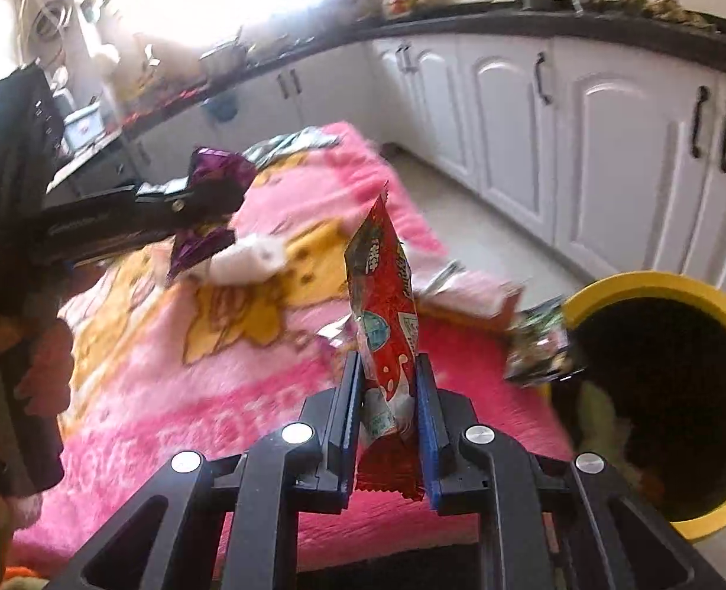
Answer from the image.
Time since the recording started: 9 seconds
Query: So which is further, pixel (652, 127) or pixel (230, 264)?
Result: Pixel (652, 127)
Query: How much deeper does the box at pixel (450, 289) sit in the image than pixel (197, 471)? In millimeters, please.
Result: 189 mm
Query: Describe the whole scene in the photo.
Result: A gripper holds up a snack wrapper in a kitchen, above a surface covered with a patterned pink cloth. Other wrappers and packages lie around, a second gripper is at the left, and a round bin stands at the right. Cabinets with a dark countertop line the background.
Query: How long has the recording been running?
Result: The recording has been running for 9 seconds.
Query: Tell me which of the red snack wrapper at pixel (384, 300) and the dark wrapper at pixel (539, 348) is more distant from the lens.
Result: The dark wrapper
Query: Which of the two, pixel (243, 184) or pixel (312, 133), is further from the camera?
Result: Pixel (312, 133)
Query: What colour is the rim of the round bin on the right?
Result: The rim of the bin is yellow.
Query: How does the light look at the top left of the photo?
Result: Very bright and overexposed
